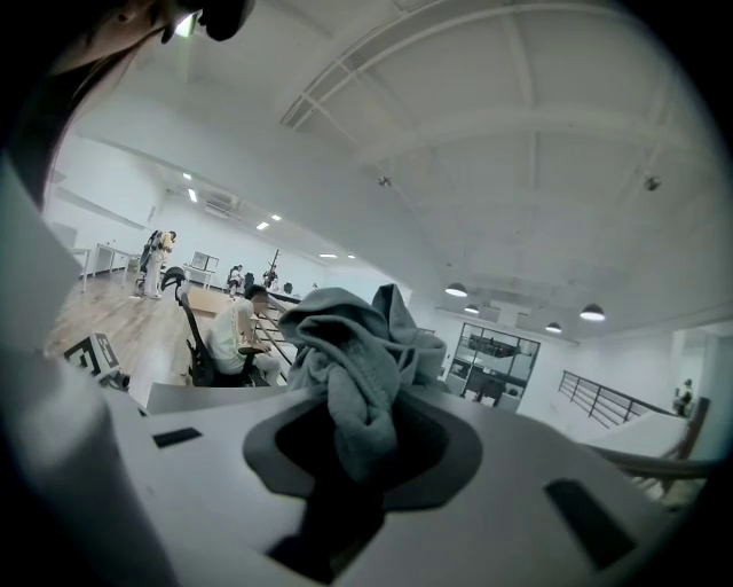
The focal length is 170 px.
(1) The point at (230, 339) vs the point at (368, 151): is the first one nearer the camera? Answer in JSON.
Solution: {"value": true}
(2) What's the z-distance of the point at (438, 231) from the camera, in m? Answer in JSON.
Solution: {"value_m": 3.62}
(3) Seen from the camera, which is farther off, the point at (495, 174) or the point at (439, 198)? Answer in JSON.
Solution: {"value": "point at (439, 198)"}
